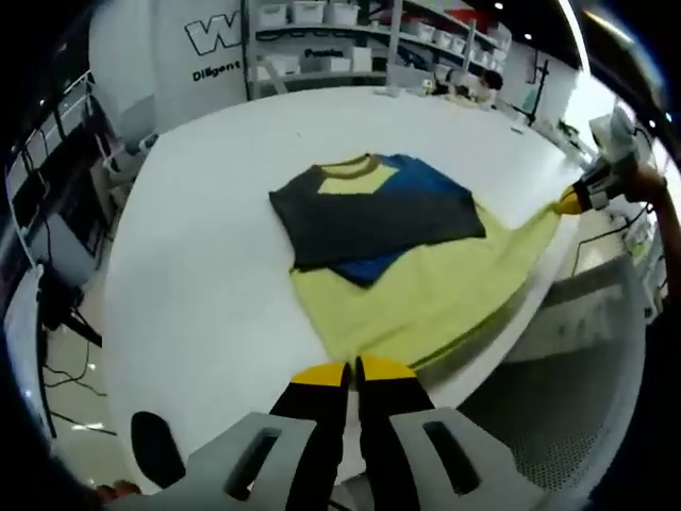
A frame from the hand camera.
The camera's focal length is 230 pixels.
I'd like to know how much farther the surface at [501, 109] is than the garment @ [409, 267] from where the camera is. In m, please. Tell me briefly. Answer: Estimated 0.993 metres.
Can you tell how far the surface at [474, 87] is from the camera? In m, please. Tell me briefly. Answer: That's 1.555 metres.
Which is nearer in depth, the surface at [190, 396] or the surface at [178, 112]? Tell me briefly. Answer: The surface at [190, 396] is in front.
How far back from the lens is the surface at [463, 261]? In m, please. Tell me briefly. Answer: About 0.283 metres.
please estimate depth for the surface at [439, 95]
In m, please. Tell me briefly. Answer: That's 1.043 metres.
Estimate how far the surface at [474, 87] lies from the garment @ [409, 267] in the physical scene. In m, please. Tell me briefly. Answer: That's roughly 2.484 metres.
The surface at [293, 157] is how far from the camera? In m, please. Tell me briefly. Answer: Close to 0.432 metres.
